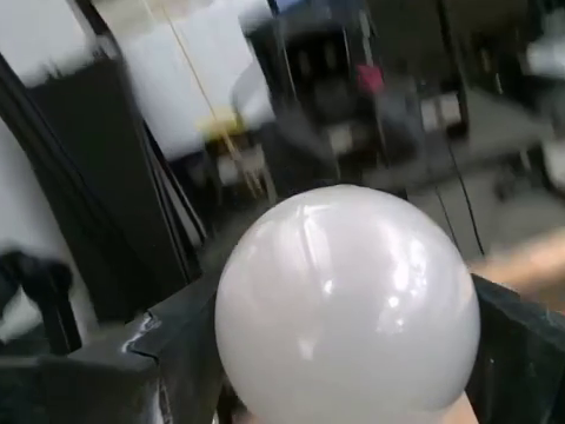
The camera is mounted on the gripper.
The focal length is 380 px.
[request] Who's farther from the camera here, the spot at pixel (298,224) or the spot at pixel (71,111)?
[reply] The spot at pixel (71,111).
[request] If I'm looking through this camera, how far away is the spot at pixel (313,121)? Round it. Spell it out.
[reply] Twenty-five centimetres.
[request] In terms of depth, which comes first from the camera: the spot at pixel (174,80) or the spot at pixel (345,381)?
[reply] The spot at pixel (345,381).
[request] Which of these is closer to the viewer: the spot at pixel (200,336) or the spot at pixel (185,35)?
[reply] The spot at pixel (200,336).
